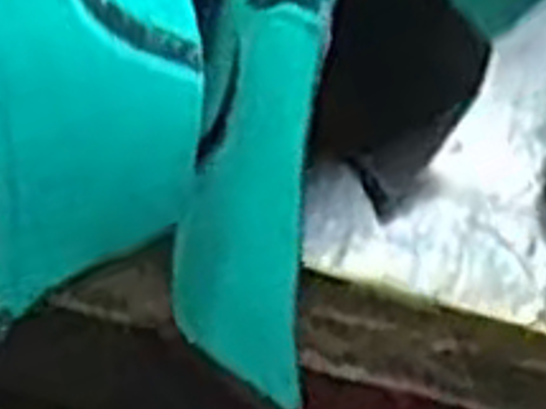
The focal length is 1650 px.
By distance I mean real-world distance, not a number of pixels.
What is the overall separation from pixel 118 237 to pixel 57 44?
72mm

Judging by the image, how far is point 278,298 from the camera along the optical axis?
55.1cm

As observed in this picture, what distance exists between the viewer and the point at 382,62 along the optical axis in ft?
2.038

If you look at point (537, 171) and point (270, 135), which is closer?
point (270, 135)

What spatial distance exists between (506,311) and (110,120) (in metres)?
0.171

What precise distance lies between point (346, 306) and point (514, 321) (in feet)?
0.206

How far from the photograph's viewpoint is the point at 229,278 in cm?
57.6

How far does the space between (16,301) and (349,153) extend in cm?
14.9

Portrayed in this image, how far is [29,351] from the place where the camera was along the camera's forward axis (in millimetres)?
1101

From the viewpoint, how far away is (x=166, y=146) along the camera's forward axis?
548 mm

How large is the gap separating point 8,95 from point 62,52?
0.072 ft

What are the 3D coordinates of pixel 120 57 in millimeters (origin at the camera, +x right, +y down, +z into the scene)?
(-49, -47, 527)

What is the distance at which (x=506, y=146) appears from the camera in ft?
2.103

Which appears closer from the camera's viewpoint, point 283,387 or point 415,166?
point 283,387

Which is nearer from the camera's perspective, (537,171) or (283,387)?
(283,387)

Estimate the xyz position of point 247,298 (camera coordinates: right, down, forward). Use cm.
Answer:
(-0.9, 3.2, 56.8)

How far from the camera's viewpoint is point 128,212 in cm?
55.0

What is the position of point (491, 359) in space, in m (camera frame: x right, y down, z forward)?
(0.083, 0.059, 0.637)

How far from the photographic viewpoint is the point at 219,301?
0.580 m

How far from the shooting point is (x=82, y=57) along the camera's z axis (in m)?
0.522
